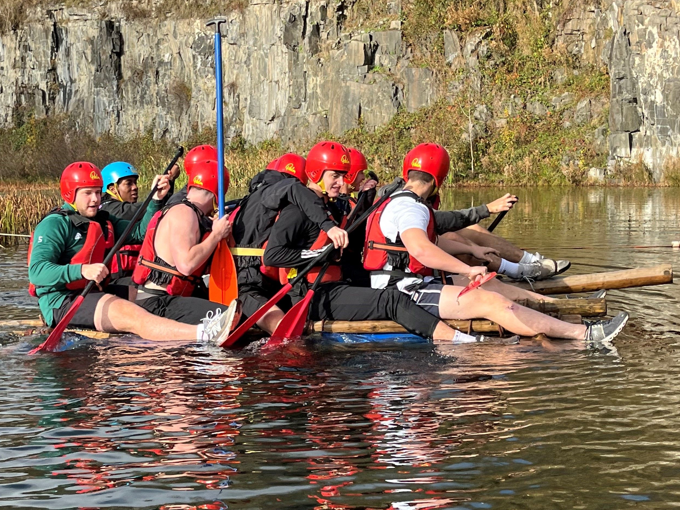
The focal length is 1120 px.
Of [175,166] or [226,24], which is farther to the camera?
[226,24]

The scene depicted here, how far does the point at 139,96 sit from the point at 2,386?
4459cm

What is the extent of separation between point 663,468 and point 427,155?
15.1 feet

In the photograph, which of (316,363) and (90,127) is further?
(90,127)

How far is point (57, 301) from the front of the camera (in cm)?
1022

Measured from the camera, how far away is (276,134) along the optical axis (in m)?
43.9

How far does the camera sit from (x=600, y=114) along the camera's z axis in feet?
116

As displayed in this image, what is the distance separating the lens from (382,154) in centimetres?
3870

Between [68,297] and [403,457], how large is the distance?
4935 mm

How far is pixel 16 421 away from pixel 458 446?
298 centimetres

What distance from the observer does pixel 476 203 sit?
28086 mm

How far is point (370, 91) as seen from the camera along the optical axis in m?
40.4

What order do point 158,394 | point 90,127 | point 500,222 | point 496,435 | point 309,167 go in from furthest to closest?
point 90,127 > point 500,222 > point 309,167 > point 158,394 > point 496,435

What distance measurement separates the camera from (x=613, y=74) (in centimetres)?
3325

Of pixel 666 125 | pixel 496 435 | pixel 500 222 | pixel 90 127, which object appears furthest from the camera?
pixel 90 127

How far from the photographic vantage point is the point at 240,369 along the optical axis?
9107 mm

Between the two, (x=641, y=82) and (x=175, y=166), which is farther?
(x=641, y=82)

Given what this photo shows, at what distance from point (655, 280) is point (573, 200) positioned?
721 inches

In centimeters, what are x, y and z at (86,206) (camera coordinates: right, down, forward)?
(-233, -45, 1020)

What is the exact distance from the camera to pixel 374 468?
6.13 meters

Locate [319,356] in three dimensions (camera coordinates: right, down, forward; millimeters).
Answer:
(-178, 869, 9524)

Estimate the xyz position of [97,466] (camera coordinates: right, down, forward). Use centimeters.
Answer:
(-137, 120, 625)

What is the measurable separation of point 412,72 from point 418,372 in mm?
32070
